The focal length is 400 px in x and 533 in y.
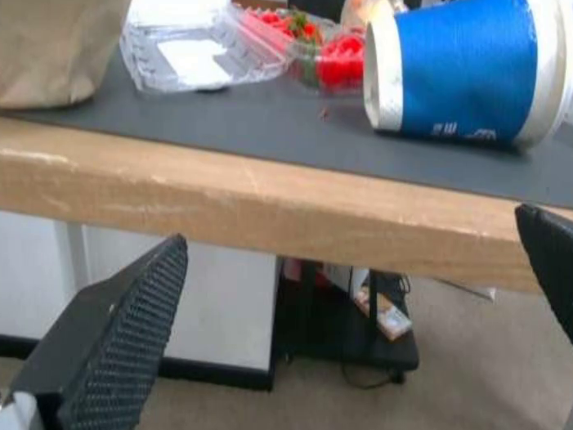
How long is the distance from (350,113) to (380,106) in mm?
46

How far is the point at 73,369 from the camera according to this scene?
73mm

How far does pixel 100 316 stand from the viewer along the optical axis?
0.085 m

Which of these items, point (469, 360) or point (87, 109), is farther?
point (469, 360)

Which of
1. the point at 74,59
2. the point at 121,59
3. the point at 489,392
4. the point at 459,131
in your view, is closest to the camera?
the point at 74,59

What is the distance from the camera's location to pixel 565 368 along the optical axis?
124.3 centimetres

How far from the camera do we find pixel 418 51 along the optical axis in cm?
22.6

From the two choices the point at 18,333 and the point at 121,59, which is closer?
the point at 121,59

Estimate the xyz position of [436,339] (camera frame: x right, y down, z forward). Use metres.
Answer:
(0.496, 0.310, 1.286)

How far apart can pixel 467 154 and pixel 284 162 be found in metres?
0.120

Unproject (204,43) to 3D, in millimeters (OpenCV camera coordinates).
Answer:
(-74, -117, 365)

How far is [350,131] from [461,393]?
3.560 ft

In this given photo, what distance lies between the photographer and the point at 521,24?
21.7 cm

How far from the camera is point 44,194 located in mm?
179

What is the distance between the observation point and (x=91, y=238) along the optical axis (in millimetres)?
957

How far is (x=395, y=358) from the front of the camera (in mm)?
1100

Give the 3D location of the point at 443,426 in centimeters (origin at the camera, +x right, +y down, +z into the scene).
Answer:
(42.1, 42.5, 104.1)

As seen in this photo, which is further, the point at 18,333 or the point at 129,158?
the point at 18,333

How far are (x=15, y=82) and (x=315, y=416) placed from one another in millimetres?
962

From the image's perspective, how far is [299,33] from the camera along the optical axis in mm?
372

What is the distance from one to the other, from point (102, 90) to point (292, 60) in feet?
0.405

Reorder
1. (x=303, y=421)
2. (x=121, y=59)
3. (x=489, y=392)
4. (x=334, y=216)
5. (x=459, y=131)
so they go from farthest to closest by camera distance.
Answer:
(x=489, y=392), (x=303, y=421), (x=121, y=59), (x=459, y=131), (x=334, y=216)

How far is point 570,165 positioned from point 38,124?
31.4 centimetres
